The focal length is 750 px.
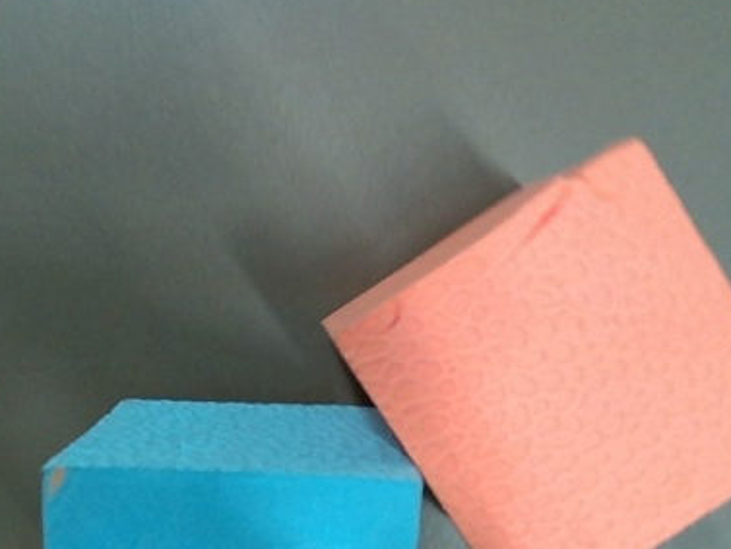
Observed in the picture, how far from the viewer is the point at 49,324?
0.17 m

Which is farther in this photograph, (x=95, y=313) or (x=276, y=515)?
(x=95, y=313)

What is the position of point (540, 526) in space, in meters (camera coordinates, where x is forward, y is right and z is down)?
(0.122, 0.028, 0.041)

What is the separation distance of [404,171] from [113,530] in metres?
0.11

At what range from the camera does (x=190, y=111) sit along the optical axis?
18.1 centimetres

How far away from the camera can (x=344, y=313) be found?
0.469 ft

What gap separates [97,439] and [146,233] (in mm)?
68

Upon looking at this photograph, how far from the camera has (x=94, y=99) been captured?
17.9 cm

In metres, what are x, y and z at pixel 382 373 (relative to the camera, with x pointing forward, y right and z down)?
(0.122, 0.003, 0.016)

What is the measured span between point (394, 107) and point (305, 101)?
0.070 ft

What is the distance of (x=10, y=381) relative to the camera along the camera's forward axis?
174 millimetres

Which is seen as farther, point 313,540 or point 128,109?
point 128,109

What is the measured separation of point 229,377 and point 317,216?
44 millimetres

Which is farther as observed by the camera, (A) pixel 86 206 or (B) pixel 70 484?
(A) pixel 86 206

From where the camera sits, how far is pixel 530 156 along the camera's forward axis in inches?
7.37

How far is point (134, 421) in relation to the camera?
0.14 meters

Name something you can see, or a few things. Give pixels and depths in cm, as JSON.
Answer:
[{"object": "orange cube", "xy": [572, 375], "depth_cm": 12.4}]

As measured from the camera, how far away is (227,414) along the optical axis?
15.1 cm
